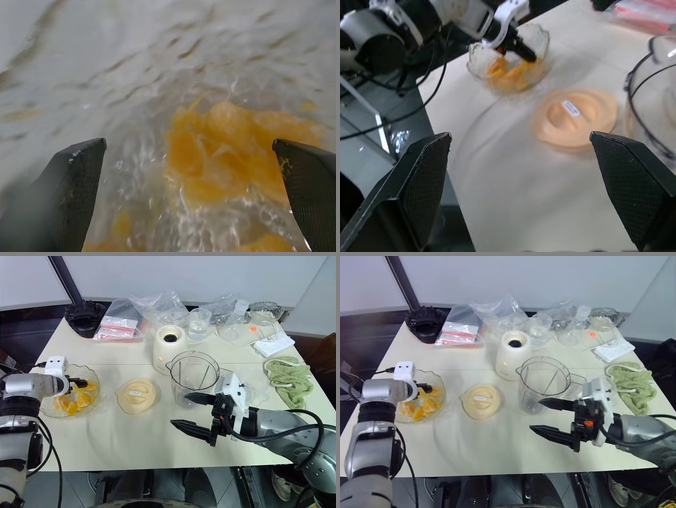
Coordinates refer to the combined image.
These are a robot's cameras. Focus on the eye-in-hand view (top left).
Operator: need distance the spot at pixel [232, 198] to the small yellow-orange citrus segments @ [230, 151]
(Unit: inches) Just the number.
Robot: 0.8
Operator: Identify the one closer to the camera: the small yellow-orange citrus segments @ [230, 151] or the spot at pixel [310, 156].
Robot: spot at pixel [310, 156]
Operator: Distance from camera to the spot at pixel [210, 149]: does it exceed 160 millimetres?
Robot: No
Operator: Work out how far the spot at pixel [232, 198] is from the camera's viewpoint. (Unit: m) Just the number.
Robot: 0.108
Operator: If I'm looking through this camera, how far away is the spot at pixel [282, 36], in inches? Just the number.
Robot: 5.2
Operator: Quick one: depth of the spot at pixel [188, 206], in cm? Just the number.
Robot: 11.2
